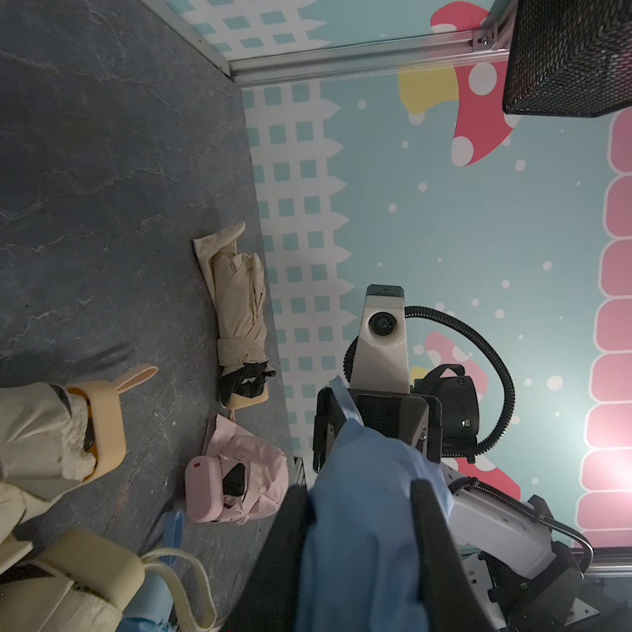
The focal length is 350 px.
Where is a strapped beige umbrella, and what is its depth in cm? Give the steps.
Location: (230, 268)
Edge pixels: (223, 229), (253, 402)
Size in the image = sqrt((253 - 223)^2 + (402 - 229)^2) = 176 px
Real size: about 20.1 cm
Depth = focal length * real size / size in the image = 350 * 20.1 / 176 = 40.0 cm
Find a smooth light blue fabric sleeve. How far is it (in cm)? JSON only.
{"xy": [360, 551], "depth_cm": 7.6}
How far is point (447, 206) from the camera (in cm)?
64.4
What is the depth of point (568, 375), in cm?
70.7
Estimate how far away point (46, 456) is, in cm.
15.9
